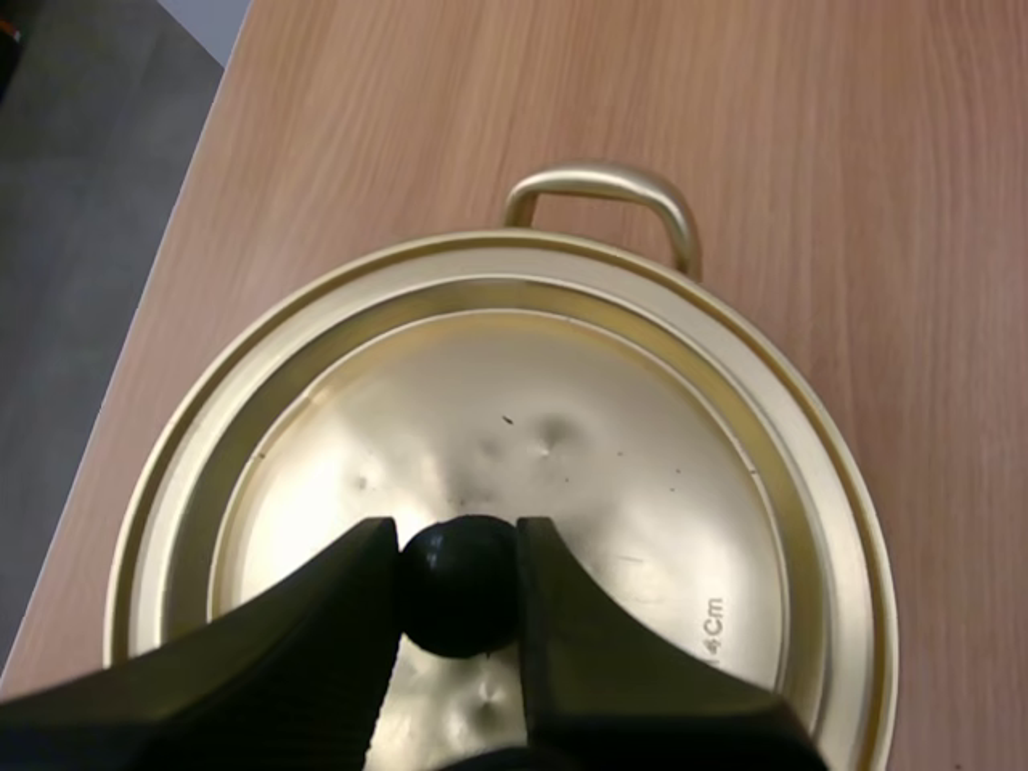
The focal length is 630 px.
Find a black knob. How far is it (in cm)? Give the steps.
Position in the image: (458, 566)
Edge pixels: (455, 519), (459, 657)
Size in the image = sqrt((459 - 455)^2 + (657 - 519)^2) = 138 px
True size: about 2.5 cm
Distance from the camera = focal length * true size / size in the image = 630 * 2.5 / 138 = 11.4 cm
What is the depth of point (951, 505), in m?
0.19
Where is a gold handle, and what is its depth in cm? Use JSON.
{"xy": [587, 180], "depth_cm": 14.6}
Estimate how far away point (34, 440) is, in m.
1.22
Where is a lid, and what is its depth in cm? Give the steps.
Position in the image: (508, 373)
Edge pixels: (192, 390), (865, 487)
Size in the image = sqrt((865 - 192)^2 + (487 - 390)^2) = 680 px
True size: about 14.8 cm
Distance from the camera = focal length * true size / size in the image = 630 * 14.8 / 680 = 13.7 cm
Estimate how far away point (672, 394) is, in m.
0.14
